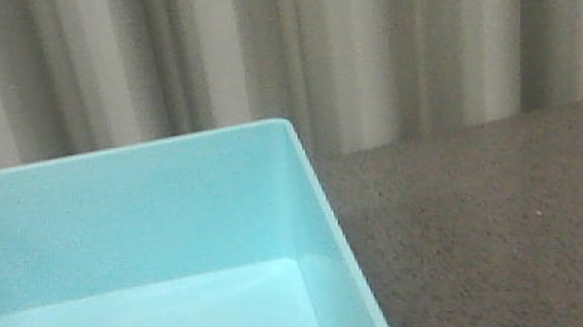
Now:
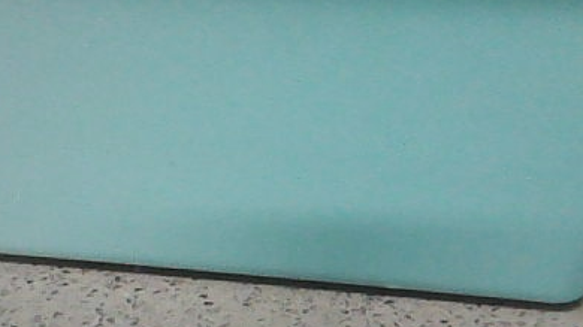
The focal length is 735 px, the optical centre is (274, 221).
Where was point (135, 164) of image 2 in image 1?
out of view
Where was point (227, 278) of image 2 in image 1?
out of view
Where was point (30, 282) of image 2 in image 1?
out of view
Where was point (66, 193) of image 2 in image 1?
out of view
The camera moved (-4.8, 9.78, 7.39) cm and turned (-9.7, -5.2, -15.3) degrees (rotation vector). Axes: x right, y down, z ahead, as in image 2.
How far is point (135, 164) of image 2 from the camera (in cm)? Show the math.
In image 1: out of view, so can't triangulate
Estimated depth: about 18.3 cm
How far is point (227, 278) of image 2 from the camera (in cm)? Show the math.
In image 1: out of view, so can't triangulate
Estimated depth: about 20.9 cm
